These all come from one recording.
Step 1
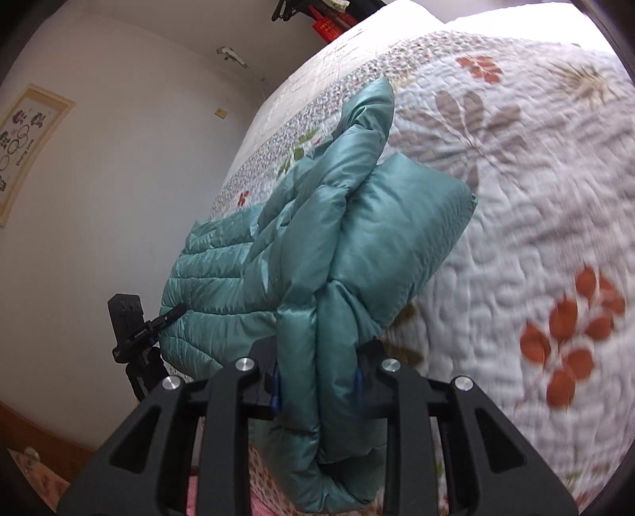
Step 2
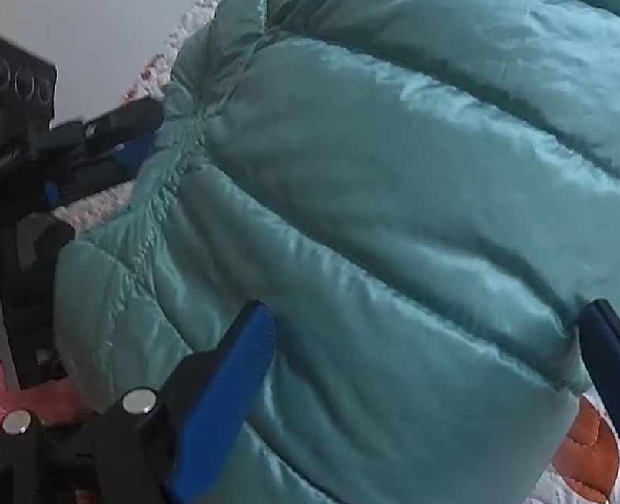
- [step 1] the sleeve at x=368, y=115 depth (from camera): 12.0 cm
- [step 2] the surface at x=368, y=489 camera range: 12.0 cm
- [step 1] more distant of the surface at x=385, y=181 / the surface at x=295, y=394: the surface at x=385, y=181
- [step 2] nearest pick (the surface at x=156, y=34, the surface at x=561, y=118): the surface at x=561, y=118
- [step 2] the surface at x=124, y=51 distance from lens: 99.1 cm
